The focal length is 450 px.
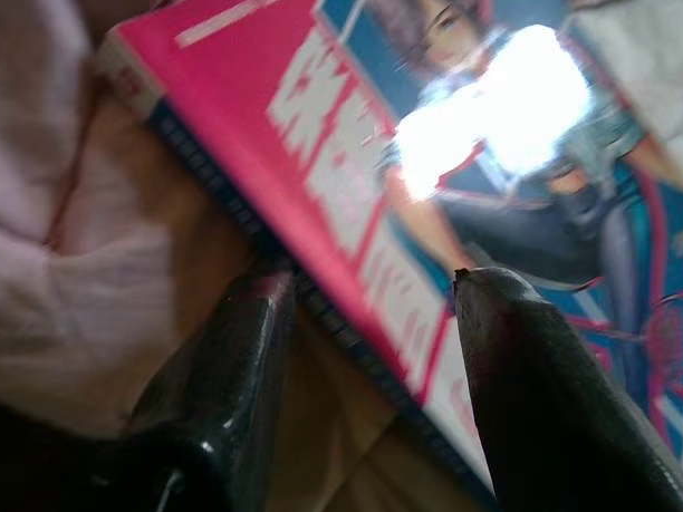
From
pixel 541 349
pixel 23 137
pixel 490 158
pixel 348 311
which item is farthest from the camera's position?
pixel 490 158

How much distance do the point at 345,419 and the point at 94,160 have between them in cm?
8.8

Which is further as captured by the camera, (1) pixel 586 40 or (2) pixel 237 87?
(1) pixel 586 40

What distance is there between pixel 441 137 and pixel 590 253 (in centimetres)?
7.0

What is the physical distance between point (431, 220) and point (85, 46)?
0.305 ft

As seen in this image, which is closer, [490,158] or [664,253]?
[490,158]

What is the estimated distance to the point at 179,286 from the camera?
9.9 cm

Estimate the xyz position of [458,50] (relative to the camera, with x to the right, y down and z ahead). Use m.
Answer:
(0.038, -0.068, 0.146)

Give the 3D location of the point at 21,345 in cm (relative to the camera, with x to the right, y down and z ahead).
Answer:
(-6.3, 1.7, 8.8)

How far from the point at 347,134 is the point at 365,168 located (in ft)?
0.034

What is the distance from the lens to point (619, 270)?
16.0 cm

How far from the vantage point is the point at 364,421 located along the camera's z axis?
0.401 ft

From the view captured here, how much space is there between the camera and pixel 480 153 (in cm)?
14.2

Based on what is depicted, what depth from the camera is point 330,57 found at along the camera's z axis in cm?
12.2

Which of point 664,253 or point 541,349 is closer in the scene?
point 541,349

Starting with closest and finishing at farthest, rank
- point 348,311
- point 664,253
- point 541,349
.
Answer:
point 541,349, point 348,311, point 664,253

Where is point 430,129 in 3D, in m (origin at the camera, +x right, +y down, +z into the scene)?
(0.027, -0.038, 0.135)

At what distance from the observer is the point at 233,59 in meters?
0.104

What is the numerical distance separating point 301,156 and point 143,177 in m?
0.037

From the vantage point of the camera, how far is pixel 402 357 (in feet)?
0.375

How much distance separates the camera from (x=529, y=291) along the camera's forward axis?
0.082 meters

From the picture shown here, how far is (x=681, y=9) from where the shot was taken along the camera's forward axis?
0.716ft

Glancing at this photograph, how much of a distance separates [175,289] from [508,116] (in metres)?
0.119
